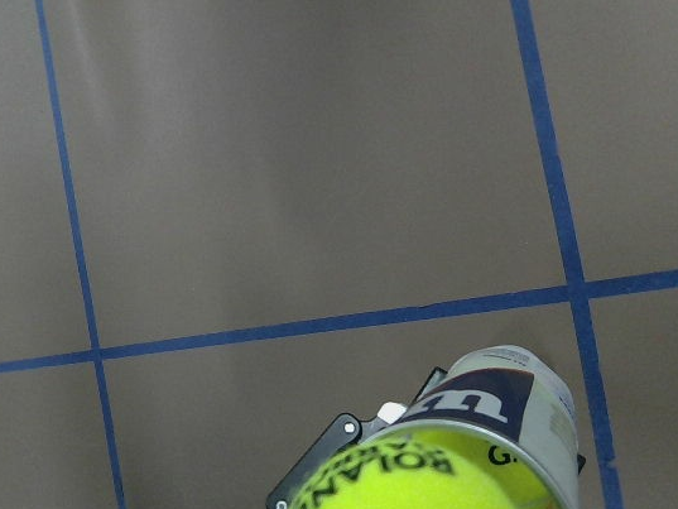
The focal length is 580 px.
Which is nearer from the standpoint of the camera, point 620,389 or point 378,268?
point 620,389

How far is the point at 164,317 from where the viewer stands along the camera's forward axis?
0.481 metres

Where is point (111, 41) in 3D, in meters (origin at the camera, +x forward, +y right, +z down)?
(0.491, -0.192, -0.180)

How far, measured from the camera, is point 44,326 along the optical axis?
54.3 cm

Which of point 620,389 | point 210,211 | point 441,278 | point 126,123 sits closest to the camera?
point 620,389

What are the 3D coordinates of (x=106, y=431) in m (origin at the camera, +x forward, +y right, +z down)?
(0.515, -0.209, 0.159)

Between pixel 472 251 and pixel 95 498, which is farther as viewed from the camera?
pixel 95 498

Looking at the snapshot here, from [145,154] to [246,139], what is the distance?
100mm

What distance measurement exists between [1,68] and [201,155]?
0.252 metres

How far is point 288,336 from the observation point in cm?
43.2

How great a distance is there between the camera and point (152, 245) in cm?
48.3

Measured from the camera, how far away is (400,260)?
394 mm

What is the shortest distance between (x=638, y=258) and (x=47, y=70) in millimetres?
503

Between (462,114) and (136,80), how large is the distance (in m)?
0.274

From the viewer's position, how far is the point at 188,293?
1.539 feet

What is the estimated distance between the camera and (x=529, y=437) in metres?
0.183

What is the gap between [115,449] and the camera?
1.678ft

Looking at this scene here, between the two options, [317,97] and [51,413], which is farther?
[51,413]

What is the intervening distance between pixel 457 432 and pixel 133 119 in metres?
0.407

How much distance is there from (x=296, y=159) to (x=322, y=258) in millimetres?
74

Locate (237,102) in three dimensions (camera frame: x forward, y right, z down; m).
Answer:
(0.442, -0.076, -0.114)

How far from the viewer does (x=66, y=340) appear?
0.531m

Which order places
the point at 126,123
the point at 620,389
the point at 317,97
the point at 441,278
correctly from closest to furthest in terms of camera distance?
the point at 620,389, the point at 441,278, the point at 317,97, the point at 126,123
